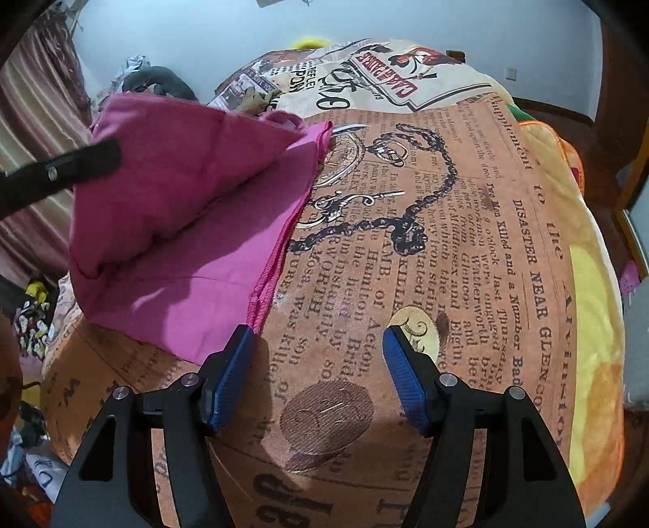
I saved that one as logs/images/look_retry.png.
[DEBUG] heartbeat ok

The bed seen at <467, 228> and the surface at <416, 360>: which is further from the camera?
My answer is the bed seen at <467, 228>.

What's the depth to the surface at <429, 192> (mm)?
Looks like 187 mm.

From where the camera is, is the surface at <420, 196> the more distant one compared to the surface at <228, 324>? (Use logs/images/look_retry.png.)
yes

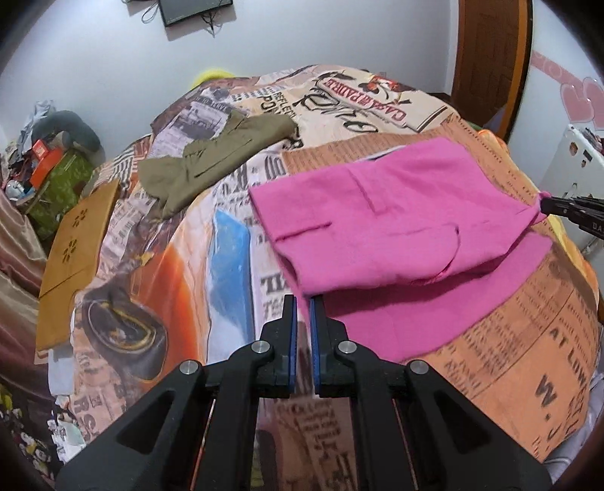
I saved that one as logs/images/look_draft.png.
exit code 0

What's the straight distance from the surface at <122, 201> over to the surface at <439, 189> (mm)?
The distance is about 494 mm.

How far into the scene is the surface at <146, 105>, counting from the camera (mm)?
It's 1015 mm away.

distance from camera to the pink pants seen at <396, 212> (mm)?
Roughly 206 mm.

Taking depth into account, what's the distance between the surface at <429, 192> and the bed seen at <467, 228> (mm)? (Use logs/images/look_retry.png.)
Straight line: 46 mm.

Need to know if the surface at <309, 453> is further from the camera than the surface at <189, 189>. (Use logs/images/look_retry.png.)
no

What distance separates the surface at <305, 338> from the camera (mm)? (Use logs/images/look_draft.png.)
Depth: 142 mm.

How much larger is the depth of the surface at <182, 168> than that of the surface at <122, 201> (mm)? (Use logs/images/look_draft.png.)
82 mm, approximately.

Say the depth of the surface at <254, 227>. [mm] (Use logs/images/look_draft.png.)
241 mm.

